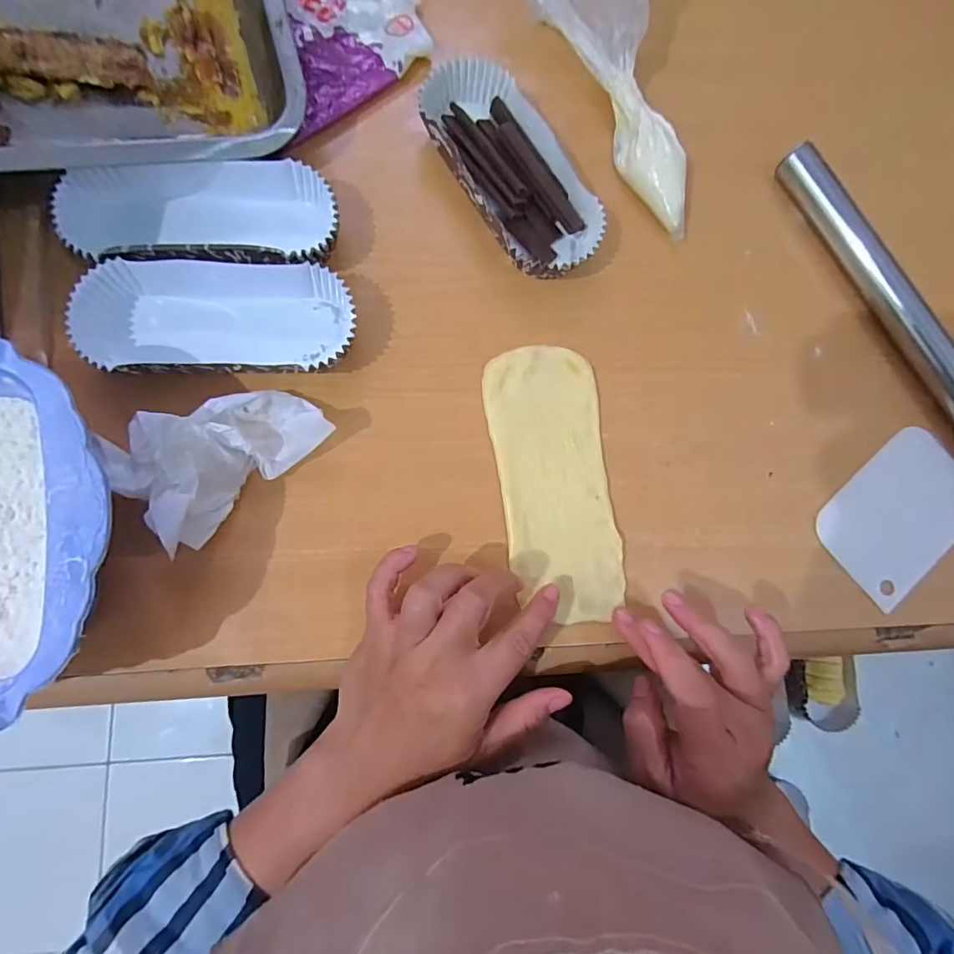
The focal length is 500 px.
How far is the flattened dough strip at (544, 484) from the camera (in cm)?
30.4
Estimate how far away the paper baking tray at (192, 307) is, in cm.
28.9
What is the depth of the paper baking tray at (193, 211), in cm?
29.6
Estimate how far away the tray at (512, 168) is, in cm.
32.1
